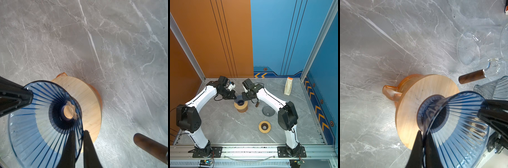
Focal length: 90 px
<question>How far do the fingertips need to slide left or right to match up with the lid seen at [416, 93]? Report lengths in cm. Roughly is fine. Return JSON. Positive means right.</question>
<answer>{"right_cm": -1}</answer>
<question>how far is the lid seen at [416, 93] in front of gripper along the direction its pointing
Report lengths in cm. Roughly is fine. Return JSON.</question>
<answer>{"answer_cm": 5}</answer>
